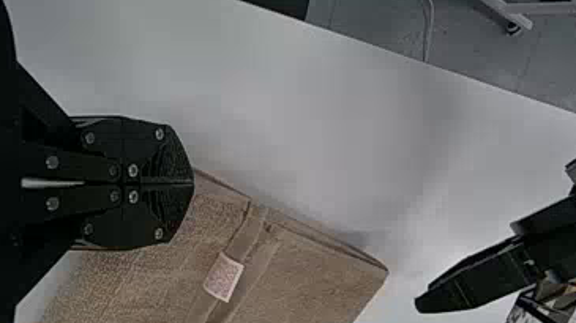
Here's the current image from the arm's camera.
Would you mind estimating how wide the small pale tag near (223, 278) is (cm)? 2.2 cm.
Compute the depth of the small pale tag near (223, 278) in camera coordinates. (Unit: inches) 10.0 in.
